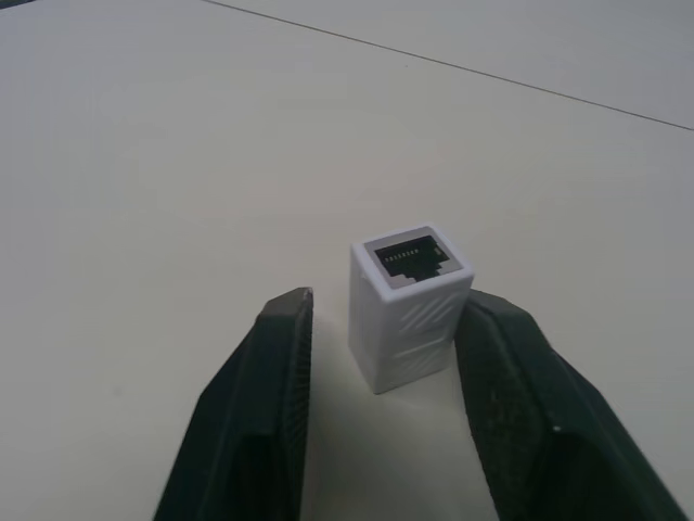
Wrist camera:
distance from camera to the point at (516, 418) (mm) = 65
distance from camera to the point at (271, 326) (mm) = 80
distance from camera to the point at (496, 468) (mm) = 77
distance from camera to the white coupler at pixel (410, 304) (mm) = 81
distance from camera to the point at (341, 405) (mm) = 95
distance from camera to the point at (395, 50) (mm) = 233
viewer distance to the point at (308, 363) (mm) = 96
